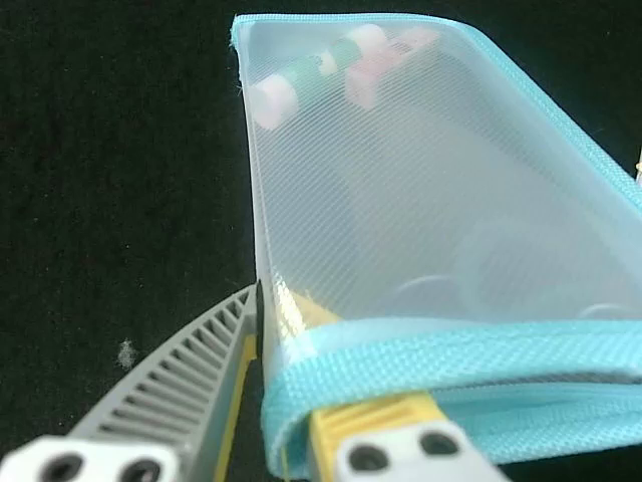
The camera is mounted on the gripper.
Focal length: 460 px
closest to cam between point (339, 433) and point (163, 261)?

It's point (339, 433).

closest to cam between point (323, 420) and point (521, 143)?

It's point (323, 420).

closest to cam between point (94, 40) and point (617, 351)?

It's point (617, 351).

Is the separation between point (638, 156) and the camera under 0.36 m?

yes

